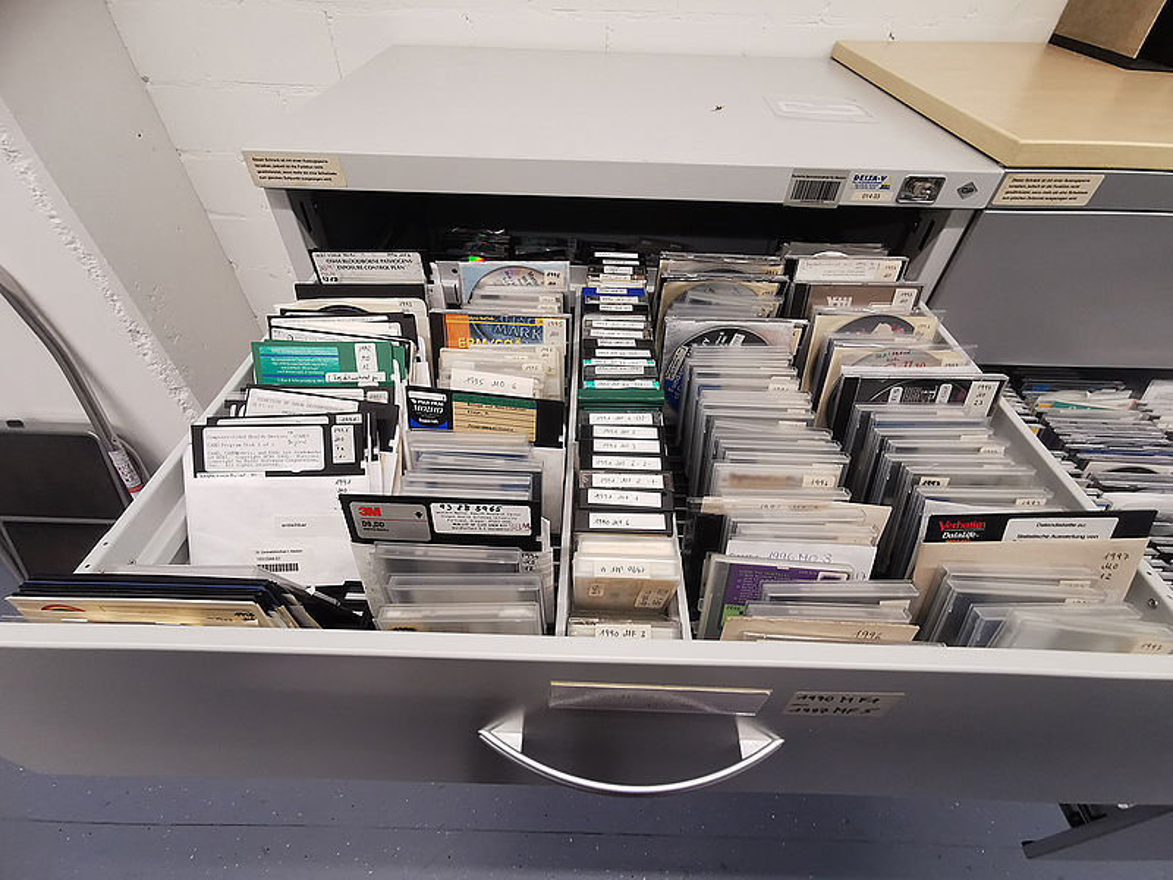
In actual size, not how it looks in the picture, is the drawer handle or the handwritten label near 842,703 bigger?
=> the drawer handle
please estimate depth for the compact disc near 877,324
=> approximately 0.74 m
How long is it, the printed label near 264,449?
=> approximately 0.10 m
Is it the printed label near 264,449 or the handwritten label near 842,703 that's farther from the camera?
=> the printed label
